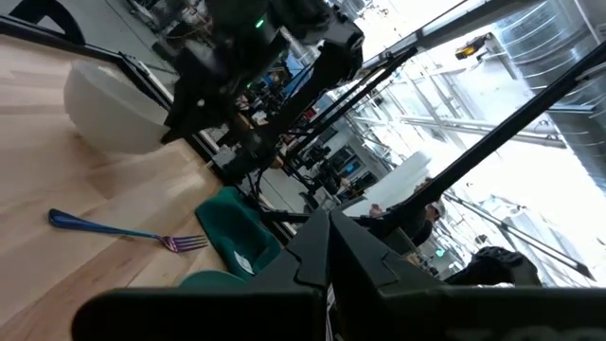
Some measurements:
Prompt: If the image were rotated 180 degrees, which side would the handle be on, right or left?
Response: right

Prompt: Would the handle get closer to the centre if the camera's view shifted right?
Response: no

